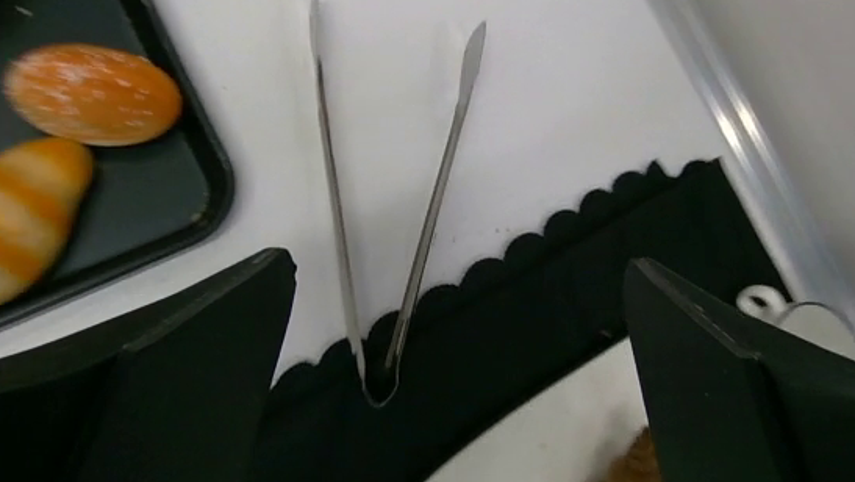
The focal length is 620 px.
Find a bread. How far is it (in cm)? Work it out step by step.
Pixel: (85, 94)
Endpoints: (83, 143), (102, 47)
Size in the image = √((102 - 83)² + (143 - 47)²) = 98 px
Physical size ≈ 5.4 cm
Depth = focal length × physical size / size in the image = 620 × 5.4 / 98 = 34.2 cm
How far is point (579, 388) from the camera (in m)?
0.418
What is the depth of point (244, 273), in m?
0.127
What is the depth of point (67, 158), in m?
0.330
